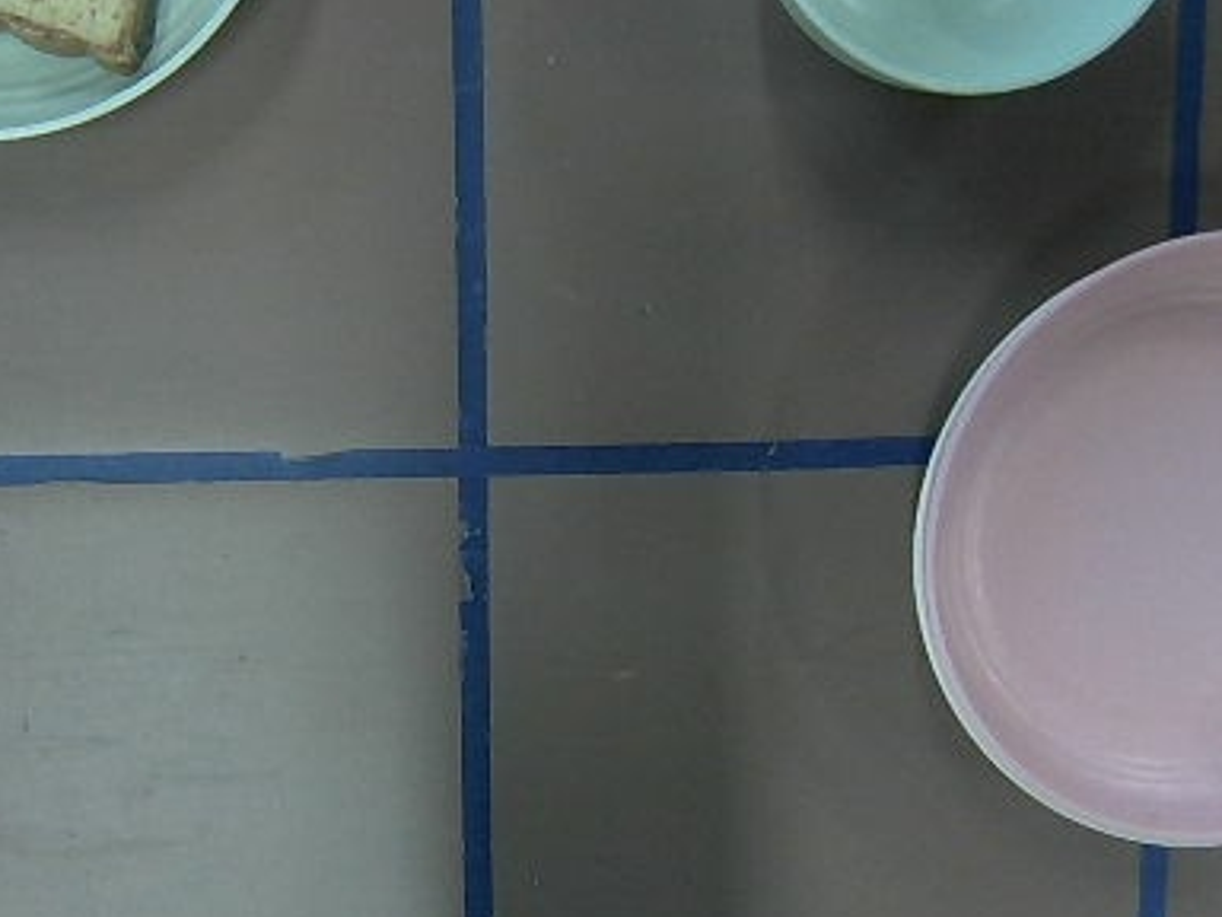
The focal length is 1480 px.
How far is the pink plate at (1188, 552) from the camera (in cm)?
48.9
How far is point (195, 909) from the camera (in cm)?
50.8
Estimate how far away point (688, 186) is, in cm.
49.0
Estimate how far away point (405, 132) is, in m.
0.484
